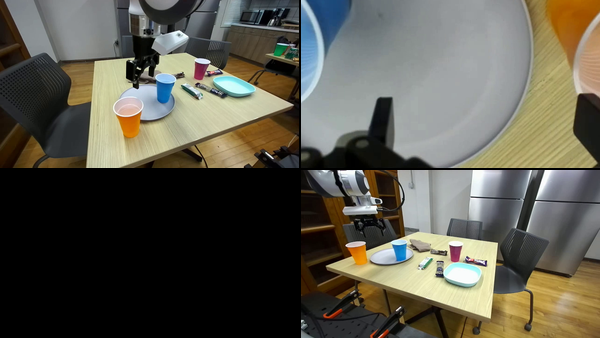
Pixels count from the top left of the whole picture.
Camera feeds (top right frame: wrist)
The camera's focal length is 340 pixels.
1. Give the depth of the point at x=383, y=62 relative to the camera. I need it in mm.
about 313 millimetres
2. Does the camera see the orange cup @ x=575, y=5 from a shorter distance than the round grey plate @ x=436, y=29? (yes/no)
yes
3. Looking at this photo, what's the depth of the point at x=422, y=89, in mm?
about 327 millimetres
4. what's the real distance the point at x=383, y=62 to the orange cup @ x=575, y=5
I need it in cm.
about 17.1 centimetres
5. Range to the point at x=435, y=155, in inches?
about 14.1 inches
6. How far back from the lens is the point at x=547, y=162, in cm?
about 37.7 centimetres
